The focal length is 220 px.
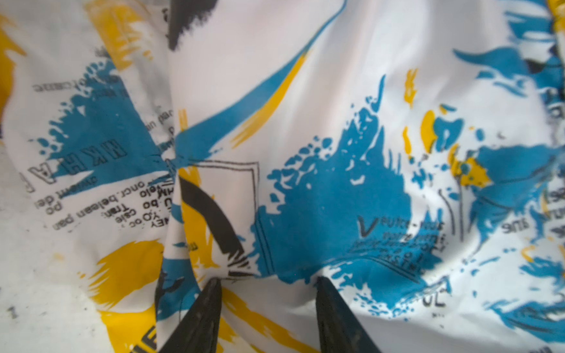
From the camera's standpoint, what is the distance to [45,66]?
75 mm

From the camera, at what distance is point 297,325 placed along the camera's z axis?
0.092 metres

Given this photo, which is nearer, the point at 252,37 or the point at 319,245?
the point at 252,37

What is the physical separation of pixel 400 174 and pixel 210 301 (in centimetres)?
8.2

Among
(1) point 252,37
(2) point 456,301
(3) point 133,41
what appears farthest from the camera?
(2) point 456,301

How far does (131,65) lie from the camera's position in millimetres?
85

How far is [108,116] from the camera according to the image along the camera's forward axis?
8.4 centimetres

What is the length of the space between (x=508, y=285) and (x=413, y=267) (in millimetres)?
50

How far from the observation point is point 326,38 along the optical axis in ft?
0.218

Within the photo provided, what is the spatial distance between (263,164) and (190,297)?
2.44 inches

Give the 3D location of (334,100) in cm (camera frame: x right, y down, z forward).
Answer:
(1.7, -2.3, 7.1)

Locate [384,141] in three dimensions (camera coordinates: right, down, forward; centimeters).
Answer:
(3.6, -1.2, 8.0)

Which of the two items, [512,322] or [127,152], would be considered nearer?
[127,152]

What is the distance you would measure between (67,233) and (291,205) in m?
0.099

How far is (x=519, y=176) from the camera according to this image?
0.084 metres

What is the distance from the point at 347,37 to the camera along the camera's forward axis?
0.068 m

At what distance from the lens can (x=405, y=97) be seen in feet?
0.261

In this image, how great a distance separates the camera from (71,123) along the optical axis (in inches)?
3.18

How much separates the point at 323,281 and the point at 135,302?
8.4 cm

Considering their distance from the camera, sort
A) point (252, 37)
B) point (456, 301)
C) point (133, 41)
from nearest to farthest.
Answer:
1. point (252, 37)
2. point (133, 41)
3. point (456, 301)

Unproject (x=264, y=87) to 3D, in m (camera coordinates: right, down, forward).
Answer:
(-0.006, -0.026, 0.066)

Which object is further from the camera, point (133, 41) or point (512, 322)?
point (512, 322)

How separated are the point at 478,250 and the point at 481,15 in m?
0.084
